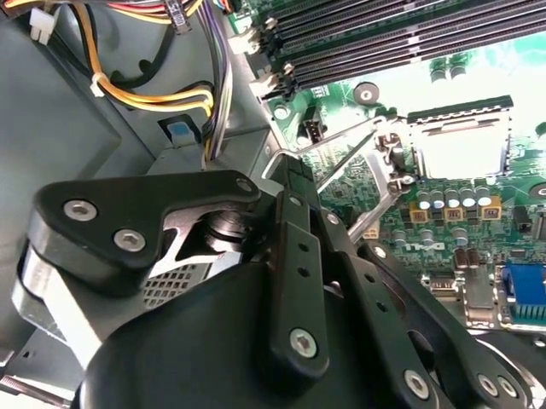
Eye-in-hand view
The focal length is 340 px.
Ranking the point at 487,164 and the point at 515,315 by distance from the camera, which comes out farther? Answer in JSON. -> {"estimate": "point at 515,315"}
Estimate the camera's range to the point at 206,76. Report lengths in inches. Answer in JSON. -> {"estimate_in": 7.3}
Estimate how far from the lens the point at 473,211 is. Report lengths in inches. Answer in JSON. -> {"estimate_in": 7.5}
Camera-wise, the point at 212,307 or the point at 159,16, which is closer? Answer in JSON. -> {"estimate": "point at 212,307"}
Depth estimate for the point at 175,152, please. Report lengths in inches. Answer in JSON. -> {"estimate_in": 8.9}
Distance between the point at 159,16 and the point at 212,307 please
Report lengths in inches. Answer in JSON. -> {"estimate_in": 4.1}
